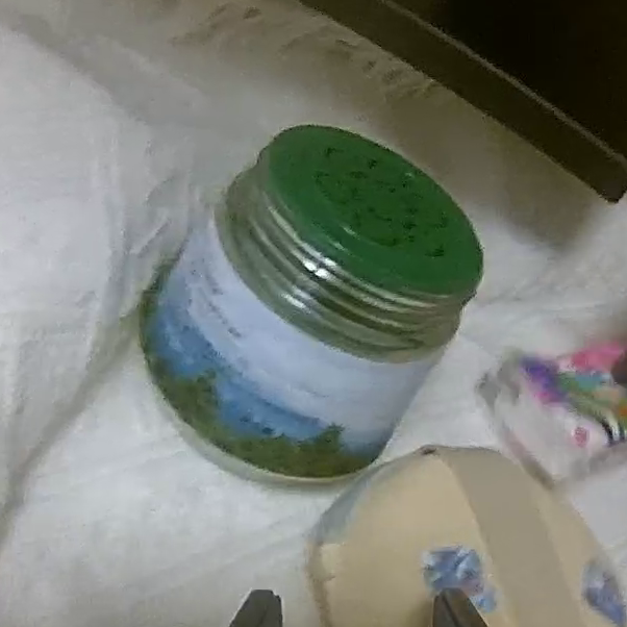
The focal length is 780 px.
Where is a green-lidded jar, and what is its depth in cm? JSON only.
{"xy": [302, 316], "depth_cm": 18.4}
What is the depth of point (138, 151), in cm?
21.6
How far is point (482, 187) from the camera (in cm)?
34.3
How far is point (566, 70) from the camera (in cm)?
25.8
